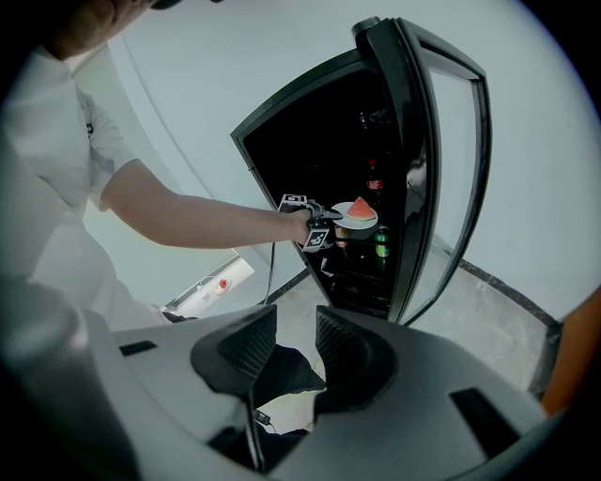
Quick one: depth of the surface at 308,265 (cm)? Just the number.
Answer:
58.0
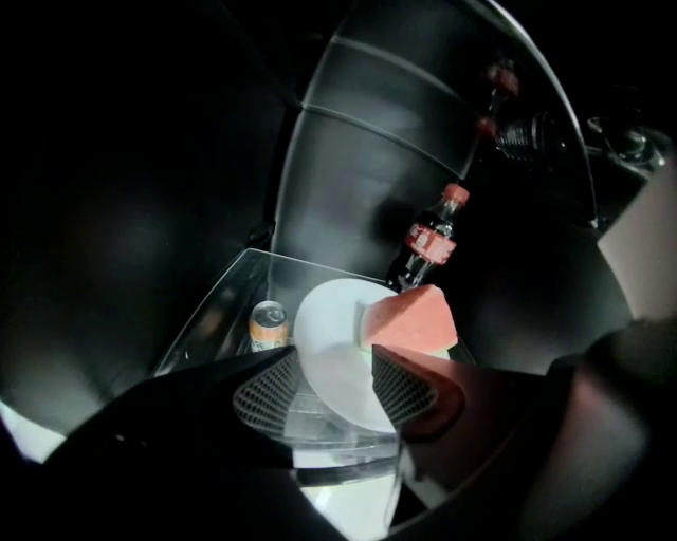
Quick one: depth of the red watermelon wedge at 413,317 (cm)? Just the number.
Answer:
11.0
